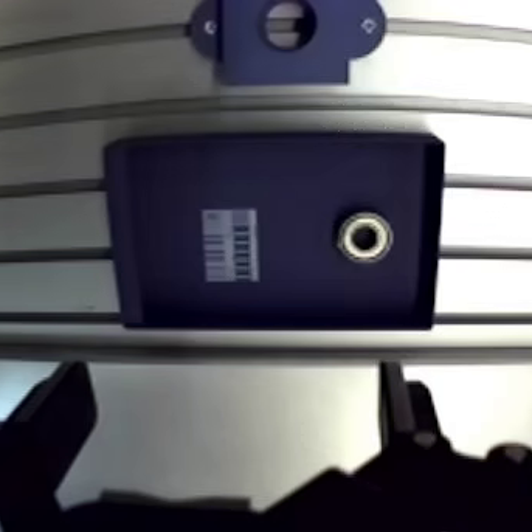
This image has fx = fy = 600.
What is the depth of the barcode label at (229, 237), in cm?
40.8
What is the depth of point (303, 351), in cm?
42.8
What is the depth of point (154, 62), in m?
0.343
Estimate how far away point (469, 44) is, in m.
0.343
